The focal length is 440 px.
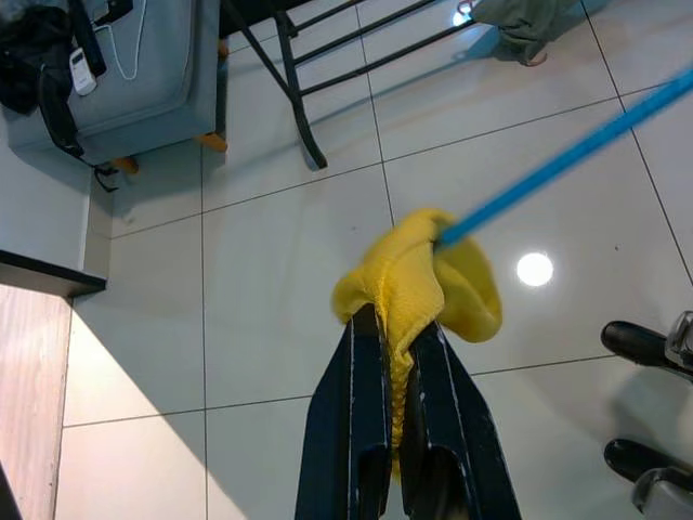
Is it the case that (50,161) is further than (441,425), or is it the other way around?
(50,161)

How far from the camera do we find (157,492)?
93.9 centimetres

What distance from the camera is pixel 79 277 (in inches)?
42.78

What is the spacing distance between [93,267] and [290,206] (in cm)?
54.6

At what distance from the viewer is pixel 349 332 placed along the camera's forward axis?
0.08 metres

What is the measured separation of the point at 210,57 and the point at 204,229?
0.41m

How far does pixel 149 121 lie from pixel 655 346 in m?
1.12

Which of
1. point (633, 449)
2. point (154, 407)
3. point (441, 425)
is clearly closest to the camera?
point (441, 425)

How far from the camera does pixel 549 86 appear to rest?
101.7 centimetres

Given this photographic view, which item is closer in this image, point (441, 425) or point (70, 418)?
point (441, 425)

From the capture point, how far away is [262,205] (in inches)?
43.03

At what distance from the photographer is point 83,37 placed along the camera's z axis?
940mm

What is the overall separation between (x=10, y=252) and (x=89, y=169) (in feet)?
1.03

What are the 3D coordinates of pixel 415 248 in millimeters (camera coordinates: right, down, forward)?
(16, -2, 107)

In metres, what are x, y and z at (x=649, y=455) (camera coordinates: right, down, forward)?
(0.511, 0.341, 0.739)

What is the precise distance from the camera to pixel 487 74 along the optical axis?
3.485 ft

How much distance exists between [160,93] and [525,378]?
93.5 cm

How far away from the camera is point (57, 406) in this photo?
1048 mm

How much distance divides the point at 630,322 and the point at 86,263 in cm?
125.6

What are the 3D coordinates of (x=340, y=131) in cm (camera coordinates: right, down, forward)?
(-2.3, -31.3, 110.2)

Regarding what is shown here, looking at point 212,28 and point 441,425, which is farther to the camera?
point 212,28

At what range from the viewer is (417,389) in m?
0.07

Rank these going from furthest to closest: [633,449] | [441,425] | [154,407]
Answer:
[154,407] > [633,449] > [441,425]
